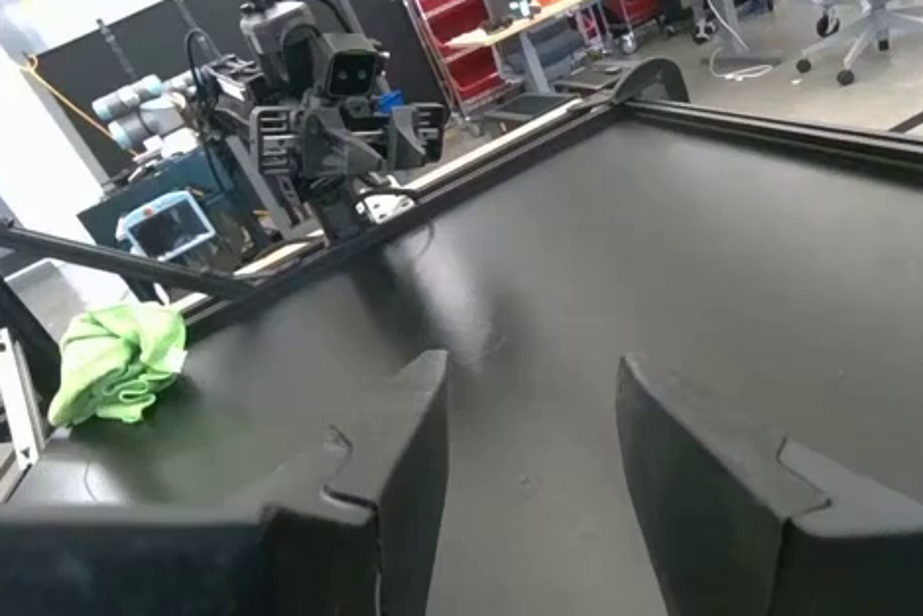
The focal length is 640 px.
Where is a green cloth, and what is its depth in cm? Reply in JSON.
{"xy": [124, 353], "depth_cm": 61.3}
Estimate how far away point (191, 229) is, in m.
2.418
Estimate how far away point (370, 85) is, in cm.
57.2
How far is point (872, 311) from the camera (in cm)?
34.3
